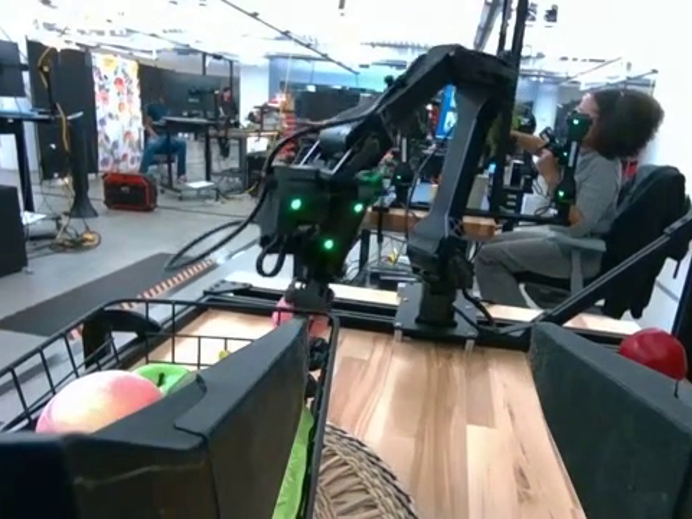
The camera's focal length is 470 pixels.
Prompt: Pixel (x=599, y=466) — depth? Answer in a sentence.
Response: In this image, the depth of pixel (x=599, y=466) is roughly 76 mm.

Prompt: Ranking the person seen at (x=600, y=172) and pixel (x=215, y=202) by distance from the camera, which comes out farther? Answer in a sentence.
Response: As for the person seen at (x=600, y=172) and pixel (x=215, y=202), the farther away is pixel (x=215, y=202).

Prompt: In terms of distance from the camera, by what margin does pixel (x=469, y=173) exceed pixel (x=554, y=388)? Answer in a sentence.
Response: The offset in depth of pixel (x=469, y=173) relative to pixel (x=554, y=388) is 483 mm.

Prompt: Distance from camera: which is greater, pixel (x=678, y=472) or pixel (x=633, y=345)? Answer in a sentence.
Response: When pixel (x=678, y=472) and pixel (x=633, y=345) are compared by camera distance, the farther is pixel (x=633, y=345).

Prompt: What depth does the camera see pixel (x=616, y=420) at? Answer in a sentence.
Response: The range from the camera to pixel (x=616, y=420) is 70 mm.

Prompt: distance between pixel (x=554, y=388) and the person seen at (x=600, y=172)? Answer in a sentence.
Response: Going straight from pixel (x=554, y=388) to the person seen at (x=600, y=172) covers 1857 mm.

